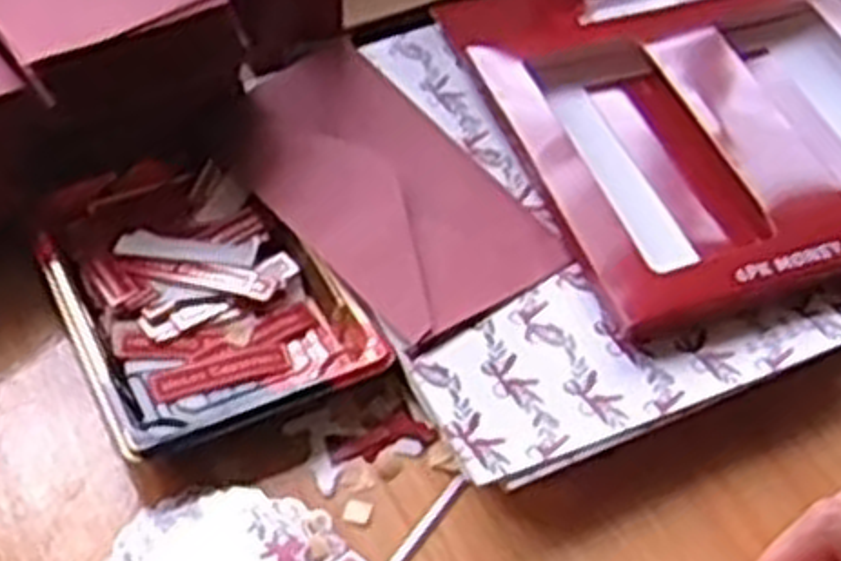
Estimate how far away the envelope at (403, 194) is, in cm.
56.0
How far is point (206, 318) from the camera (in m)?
0.529
